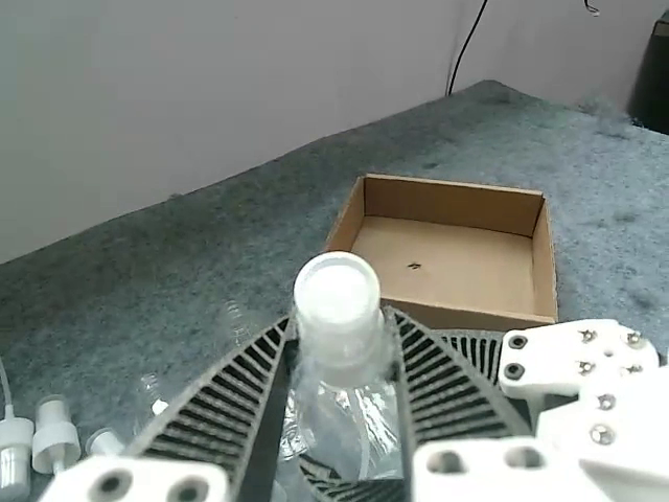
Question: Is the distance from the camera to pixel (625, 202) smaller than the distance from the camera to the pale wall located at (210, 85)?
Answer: Yes

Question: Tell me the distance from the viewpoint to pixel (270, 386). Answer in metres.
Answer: About 0.101 m

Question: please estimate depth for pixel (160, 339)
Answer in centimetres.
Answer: About 31.6 cm

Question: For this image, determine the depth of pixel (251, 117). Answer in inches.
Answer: About 20.7 in

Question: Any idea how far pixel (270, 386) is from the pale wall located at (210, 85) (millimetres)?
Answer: About 437 mm

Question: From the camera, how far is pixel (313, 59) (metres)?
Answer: About 0.541 m

